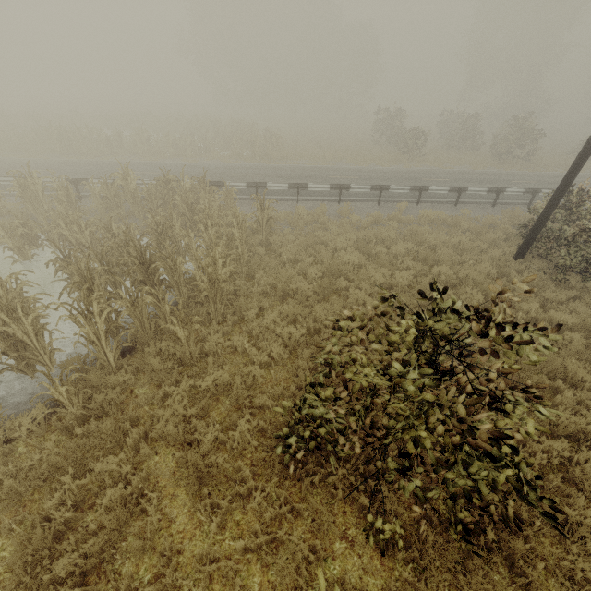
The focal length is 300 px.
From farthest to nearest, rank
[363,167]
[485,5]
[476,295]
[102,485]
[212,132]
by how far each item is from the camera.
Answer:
[485,5]
[212,132]
[363,167]
[476,295]
[102,485]

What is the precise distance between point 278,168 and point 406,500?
62.1 feet

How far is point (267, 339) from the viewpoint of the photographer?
6.84m

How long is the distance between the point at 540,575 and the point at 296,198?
14220 mm

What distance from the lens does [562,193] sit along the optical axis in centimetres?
863

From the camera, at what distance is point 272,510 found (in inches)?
157

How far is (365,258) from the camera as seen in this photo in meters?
9.90

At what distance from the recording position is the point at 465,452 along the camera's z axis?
126 inches

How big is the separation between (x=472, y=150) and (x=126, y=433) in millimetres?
33391

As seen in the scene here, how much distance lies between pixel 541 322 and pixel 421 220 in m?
10.5

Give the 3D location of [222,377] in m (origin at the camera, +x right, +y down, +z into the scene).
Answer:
(-1.34, 1.49, 5.40)

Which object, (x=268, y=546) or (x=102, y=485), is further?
(x=102, y=485)

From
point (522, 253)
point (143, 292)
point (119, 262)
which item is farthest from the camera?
point (522, 253)

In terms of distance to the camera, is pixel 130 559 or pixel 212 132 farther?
pixel 212 132

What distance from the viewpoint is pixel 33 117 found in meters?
28.7

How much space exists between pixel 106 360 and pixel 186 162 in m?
18.0

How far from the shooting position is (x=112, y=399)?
5348mm

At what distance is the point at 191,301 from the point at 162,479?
422 centimetres

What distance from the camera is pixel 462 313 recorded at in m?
3.72

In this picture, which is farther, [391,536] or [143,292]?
[143,292]

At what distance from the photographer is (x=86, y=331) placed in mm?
5324
